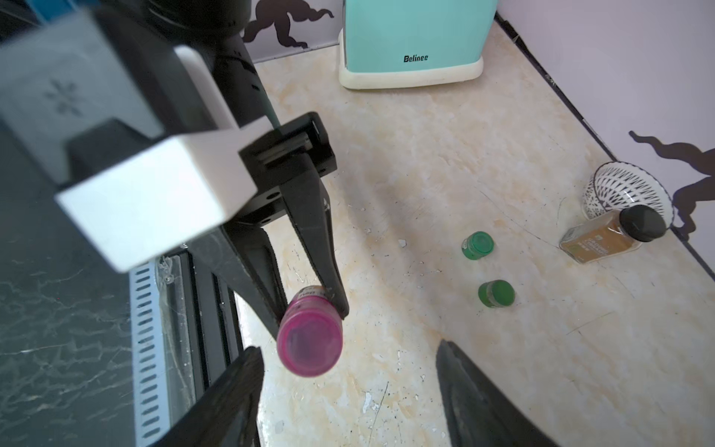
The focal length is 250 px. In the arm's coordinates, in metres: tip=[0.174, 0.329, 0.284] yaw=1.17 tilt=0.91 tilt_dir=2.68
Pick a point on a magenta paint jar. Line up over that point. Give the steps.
Magenta paint jar: at (311, 323)
Spot straight below the gripper: (345, 354)
Gap right in the image ≈ -0.018 m
Gap up in the image ≈ 0.013 m
Image right, in the arm's axes = (cos(yaw), sin(yaw)) = (cos(1.17), sin(1.17)) = (0.390, 0.921)
Image up, in the arm's axes = (-sin(yaw), cos(yaw)) = (-0.921, 0.390)
Move = gap right · image right + gap up · image up = -0.018 · (0.390, 0.921) + 0.013 · (-0.921, 0.390) = (-0.019, -0.012) m
New position = tip + move = (0.174, 0.329) + (-0.019, -0.012) = (0.155, 0.317) m
Distance to move = √((-0.019)² + (-0.012)²) = 0.022 m
Lined up already (within 0.02 m)? 0.022 ≥ 0.02, so no
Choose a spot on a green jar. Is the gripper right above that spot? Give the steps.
Green jar: at (477, 246)
Spot straight below the gripper: (345, 354)
Gap right in the image ≈ 0.201 m
Gap up in the image ≈ 0.123 m
Image right, in the arm's axes = (cos(yaw), sin(yaw)) = (cos(1.17), sin(1.17)) = (0.390, 0.921)
Image up, in the arm's axes = (-sin(yaw), cos(yaw)) = (-0.921, 0.390)
Move = gap right · image right + gap up · image up = 0.201 · (0.390, 0.921) + 0.123 · (-0.921, 0.390) = (-0.035, 0.233) m
New position = tip + move = (0.174, 0.329) + (-0.035, 0.233) = (0.139, 0.562) m
Distance to move = √((-0.035)² + 0.233²) = 0.236 m
Lined up (within 0.02 m)? 0.236 ≥ 0.02, so no
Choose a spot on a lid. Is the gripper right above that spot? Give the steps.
Lid: at (641, 221)
Spot straight below the gripper: (345, 354)
Gap right in the image ≈ 0.371 m
Gap up in the image ≈ 0.132 m
Image right, in the arm's axes = (cos(yaw), sin(yaw)) = (cos(1.17), sin(1.17)) = (0.390, 0.921)
Image up, in the arm's axes = (-sin(yaw), cos(yaw)) = (-0.921, 0.390)
Move = gap right · image right + gap up · image up = 0.371 · (0.390, 0.921) + 0.132 · (-0.921, 0.390) = (0.023, 0.393) m
New position = tip + move = (0.174, 0.329) + (0.023, 0.393) = (0.197, 0.722) m
Distance to move = √(0.023² + 0.393²) = 0.394 m
Lined up (within 0.02 m)? 0.394 ≥ 0.02, so no
